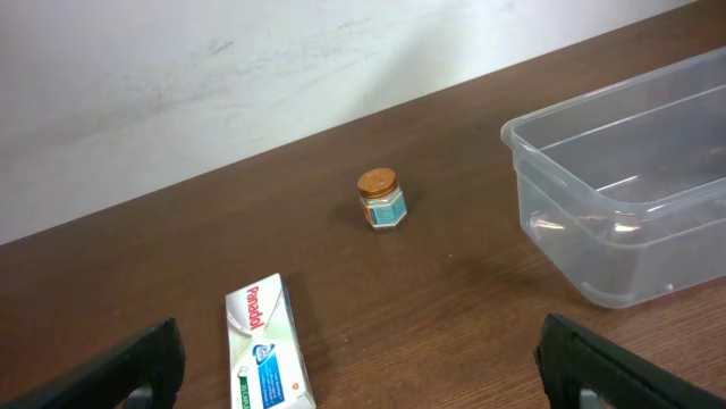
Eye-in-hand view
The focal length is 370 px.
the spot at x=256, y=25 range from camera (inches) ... 21
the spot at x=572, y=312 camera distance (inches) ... 10
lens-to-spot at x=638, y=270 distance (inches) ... 9
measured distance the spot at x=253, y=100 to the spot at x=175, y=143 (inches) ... 6
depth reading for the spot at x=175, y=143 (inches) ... 23
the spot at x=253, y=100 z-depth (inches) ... 23
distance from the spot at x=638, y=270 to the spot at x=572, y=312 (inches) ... 2
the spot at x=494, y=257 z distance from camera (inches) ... 12
